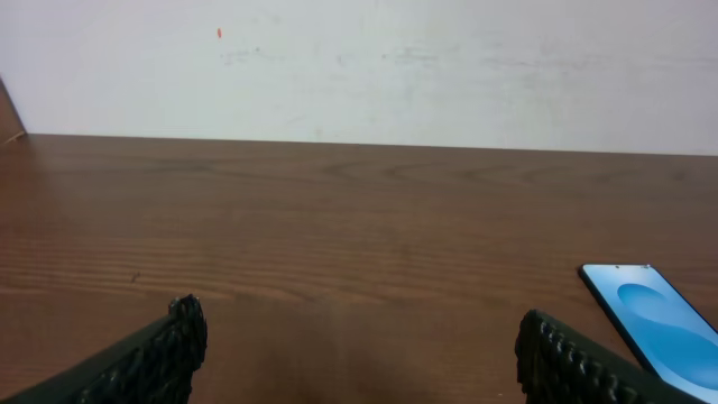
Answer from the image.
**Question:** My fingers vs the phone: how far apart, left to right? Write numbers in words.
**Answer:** Right twenty-five centimetres

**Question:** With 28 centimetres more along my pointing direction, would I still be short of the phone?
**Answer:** Nope

